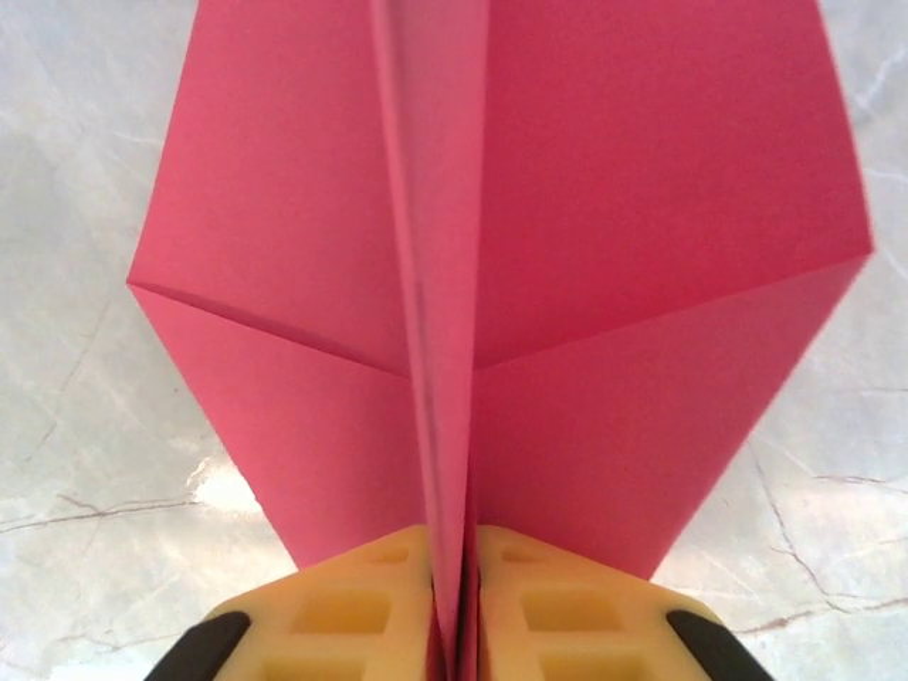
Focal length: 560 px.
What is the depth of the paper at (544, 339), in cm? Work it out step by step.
Physical size ≈ 10.3 cm
Endpoints: (162, 339), (809, 339)
Size in the image = 809 - 162 = 647 px
Distance from the camera = focal length * physical size / size in the image = 560 * 10.3 / 647 = 8.9 cm
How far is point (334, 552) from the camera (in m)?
0.10
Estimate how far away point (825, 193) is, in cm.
8.2
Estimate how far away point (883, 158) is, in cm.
8.2
